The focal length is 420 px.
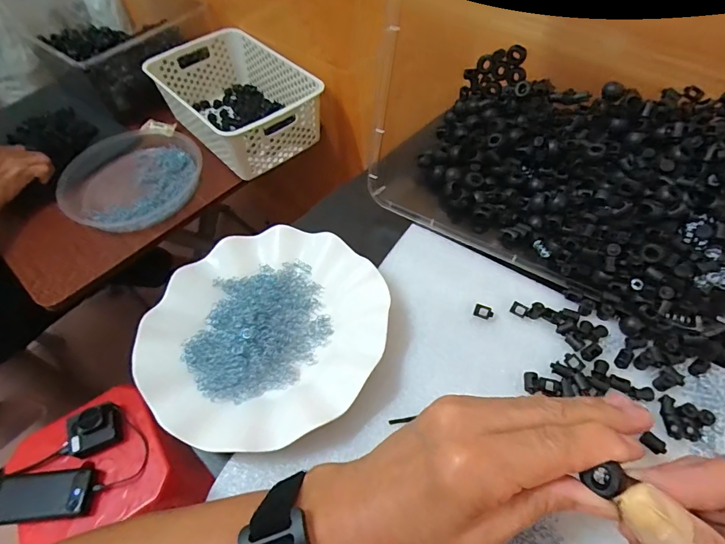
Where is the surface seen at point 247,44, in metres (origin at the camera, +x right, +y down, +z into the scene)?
(-0.231, -0.456, 0.842)

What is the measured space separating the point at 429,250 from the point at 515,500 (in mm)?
221

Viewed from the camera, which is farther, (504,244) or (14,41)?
(14,41)

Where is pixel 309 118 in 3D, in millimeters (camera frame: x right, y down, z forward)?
(-94, -272, 742)

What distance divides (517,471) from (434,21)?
533 millimetres

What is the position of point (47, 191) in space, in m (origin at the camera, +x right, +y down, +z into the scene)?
(-0.536, -0.136, 0.714)

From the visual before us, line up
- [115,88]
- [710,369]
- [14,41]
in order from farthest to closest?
1. [14,41]
2. [115,88]
3. [710,369]

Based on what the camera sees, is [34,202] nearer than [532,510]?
No

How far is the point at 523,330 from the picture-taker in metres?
0.322

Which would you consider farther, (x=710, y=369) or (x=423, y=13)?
(x=423, y=13)

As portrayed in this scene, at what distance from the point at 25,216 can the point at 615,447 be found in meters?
0.886

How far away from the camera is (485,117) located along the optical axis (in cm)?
40.1

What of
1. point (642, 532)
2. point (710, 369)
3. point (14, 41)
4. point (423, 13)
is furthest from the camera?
point (14, 41)

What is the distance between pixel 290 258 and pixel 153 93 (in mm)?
723

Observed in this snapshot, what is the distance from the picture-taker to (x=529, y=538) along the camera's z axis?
0.795ft

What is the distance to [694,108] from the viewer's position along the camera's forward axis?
34.5cm

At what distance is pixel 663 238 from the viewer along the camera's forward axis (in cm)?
30.9

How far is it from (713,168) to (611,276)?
0.357 feet

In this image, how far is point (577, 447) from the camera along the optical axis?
178 millimetres

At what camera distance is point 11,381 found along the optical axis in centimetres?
85.5

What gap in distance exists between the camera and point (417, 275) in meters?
0.356

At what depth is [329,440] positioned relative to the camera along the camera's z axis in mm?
275

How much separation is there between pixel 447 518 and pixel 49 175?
0.833 metres
